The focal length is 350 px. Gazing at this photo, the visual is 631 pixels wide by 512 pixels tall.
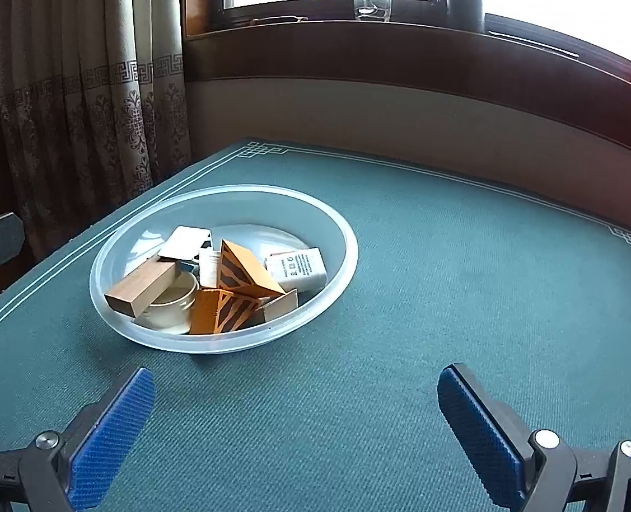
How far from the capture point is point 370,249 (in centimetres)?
32.6

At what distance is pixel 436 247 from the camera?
0.330 m

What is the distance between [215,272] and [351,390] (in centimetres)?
12.4

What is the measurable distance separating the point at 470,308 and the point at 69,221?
1.045 m

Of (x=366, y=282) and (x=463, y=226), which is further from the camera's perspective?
(x=463, y=226)

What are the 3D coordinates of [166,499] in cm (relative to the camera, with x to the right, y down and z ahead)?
(-7.7, 12.8, 13.4)

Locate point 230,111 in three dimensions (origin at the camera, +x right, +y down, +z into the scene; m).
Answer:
(-0.178, -0.312, 0.674)

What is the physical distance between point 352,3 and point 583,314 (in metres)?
0.642

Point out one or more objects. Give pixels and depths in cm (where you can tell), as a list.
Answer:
- green felt table [409, 404]: 19.1 cm
- clear plastic bowl [250, 236]
- white card [185, 242]: 25.4 cm
- white printed box [299, 266]: 25.8 cm
- plain wooden block [139, 290]: 20.6 cm
- squat cream jar [173, 301]: 23.0 cm

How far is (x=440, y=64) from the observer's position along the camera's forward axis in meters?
0.463

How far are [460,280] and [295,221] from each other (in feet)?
0.549

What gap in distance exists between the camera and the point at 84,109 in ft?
2.288

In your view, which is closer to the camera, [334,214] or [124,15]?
[334,214]

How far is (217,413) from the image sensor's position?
0.183 metres

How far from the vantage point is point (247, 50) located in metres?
0.587

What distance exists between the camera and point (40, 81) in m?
0.587

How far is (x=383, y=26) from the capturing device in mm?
465

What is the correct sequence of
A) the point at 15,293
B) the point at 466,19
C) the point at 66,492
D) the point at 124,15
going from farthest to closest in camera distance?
the point at 124,15 > the point at 466,19 > the point at 15,293 > the point at 66,492
